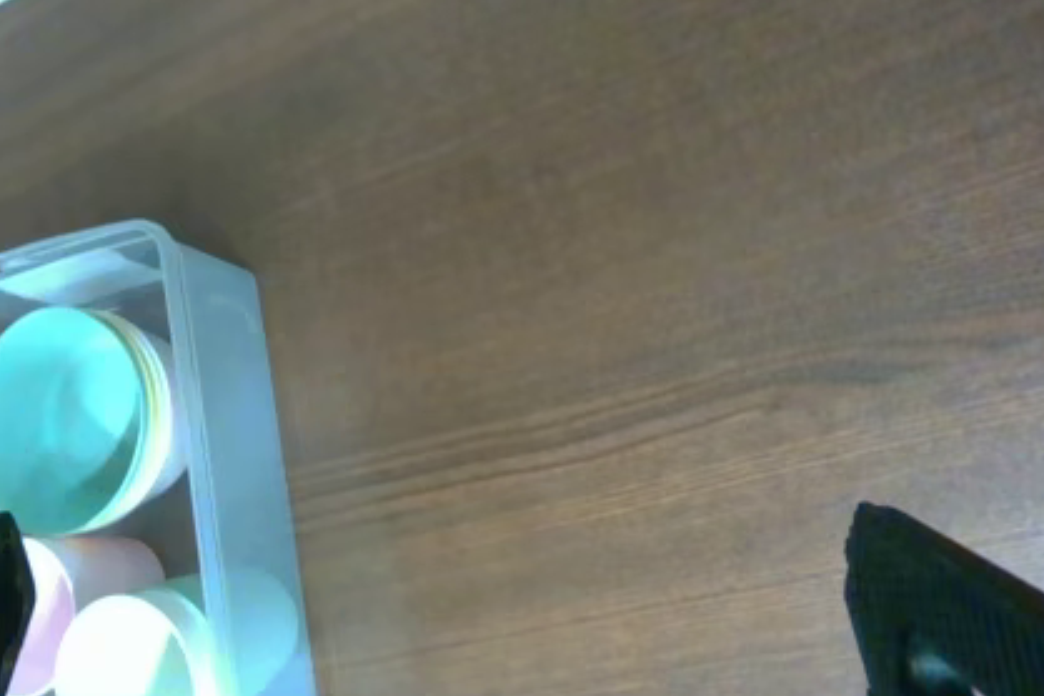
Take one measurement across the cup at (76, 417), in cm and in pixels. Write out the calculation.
Real size: about 11.7 cm
Endpoints: (76, 309), (76, 532)
Size in pixels = 532 - 309 = 223 px
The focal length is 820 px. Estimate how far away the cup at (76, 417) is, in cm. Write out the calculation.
Depth = focal length * real size / size in pixels = 820 * 11.7 / 223 = 43.0 cm
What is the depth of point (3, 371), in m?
0.45
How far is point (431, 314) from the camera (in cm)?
43.6
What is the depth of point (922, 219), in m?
0.36
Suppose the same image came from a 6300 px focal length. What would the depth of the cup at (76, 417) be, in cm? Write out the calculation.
Depth = focal length * real size / size in pixels = 6300 * 11.7 / 223 = 330.5 cm
